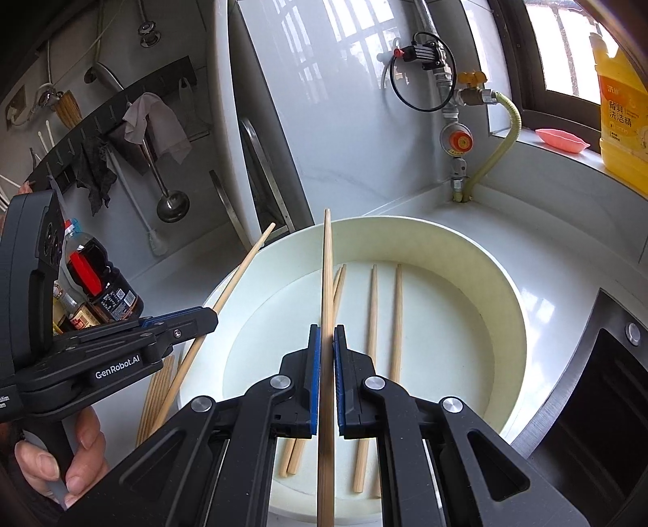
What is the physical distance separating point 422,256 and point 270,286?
0.185 metres

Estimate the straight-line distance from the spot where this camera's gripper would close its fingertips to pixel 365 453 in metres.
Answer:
0.096

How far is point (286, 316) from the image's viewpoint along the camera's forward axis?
27.7cm

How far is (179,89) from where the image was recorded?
30.5 centimetres

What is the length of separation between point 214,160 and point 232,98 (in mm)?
281

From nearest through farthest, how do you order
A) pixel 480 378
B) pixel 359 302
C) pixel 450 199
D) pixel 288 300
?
pixel 480 378, pixel 359 302, pixel 288 300, pixel 450 199

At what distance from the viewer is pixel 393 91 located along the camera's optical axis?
0.946 ft

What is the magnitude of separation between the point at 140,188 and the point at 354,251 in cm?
46.8

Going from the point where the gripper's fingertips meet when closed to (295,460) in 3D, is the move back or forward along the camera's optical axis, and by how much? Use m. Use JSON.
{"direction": "forward", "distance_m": 0.020}

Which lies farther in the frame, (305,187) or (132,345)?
(305,187)

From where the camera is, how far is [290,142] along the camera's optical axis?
273mm

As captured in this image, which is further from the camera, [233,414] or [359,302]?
[359,302]

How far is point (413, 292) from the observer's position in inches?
9.93

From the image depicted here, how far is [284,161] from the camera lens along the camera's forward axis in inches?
11.70

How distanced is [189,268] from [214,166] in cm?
23.1

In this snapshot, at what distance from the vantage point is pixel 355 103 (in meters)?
0.278

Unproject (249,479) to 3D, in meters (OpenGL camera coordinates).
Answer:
(-0.017, -0.047, -0.041)

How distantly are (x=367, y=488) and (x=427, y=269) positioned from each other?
22.9cm

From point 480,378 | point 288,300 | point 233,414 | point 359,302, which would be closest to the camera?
point 233,414

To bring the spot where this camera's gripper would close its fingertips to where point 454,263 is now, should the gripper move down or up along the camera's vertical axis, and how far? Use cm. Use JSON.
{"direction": "up", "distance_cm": 5.0}

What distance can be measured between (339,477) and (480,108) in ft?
1.680

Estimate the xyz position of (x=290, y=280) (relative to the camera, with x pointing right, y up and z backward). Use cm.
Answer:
(-4.4, -0.5, -31.7)

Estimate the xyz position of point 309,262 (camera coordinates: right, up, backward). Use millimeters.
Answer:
(-20, 17, -316)

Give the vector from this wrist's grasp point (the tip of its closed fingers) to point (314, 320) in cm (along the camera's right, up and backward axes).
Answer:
(-1.3, -1.0, -13.3)

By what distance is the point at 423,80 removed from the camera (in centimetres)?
29.1

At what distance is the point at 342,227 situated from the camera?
29.4 centimetres

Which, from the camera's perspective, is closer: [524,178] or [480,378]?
[480,378]
